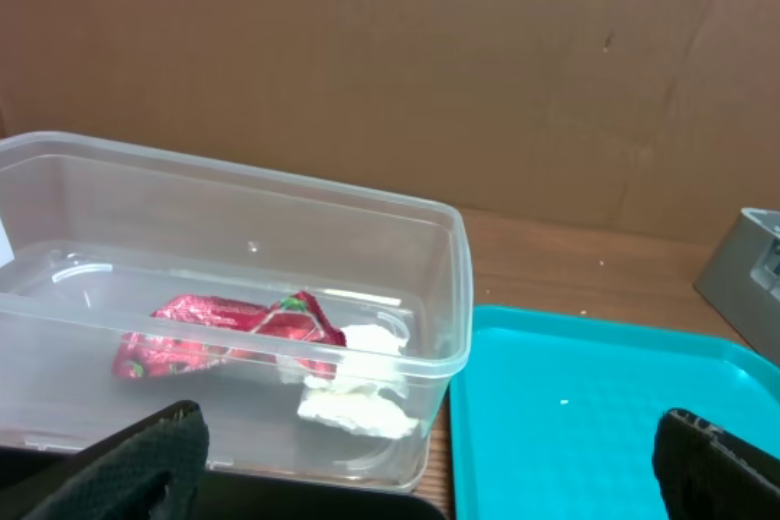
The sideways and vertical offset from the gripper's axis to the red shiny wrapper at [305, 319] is 7.4 centimetres left and 7.8 centimetres down.
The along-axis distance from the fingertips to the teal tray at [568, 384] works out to 21.5 centimetres.
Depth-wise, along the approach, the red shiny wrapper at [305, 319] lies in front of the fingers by 15.9 centimetres.
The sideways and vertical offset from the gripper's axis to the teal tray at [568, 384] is 10.6 centimetres right and 17.5 centimetres down.
